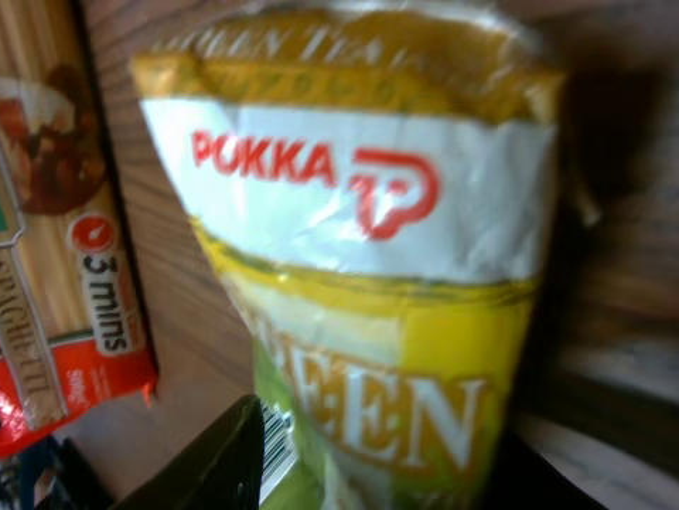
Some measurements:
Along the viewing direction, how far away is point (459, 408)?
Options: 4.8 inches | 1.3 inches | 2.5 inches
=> 2.5 inches
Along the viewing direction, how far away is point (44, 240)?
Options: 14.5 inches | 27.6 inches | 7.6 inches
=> 7.6 inches
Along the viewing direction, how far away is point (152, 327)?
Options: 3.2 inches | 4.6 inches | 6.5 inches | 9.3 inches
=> 9.3 inches
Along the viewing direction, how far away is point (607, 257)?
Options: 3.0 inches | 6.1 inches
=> 3.0 inches
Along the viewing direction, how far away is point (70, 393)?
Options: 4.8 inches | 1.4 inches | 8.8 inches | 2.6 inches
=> 8.8 inches
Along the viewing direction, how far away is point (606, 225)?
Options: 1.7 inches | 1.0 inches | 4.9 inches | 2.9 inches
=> 2.9 inches
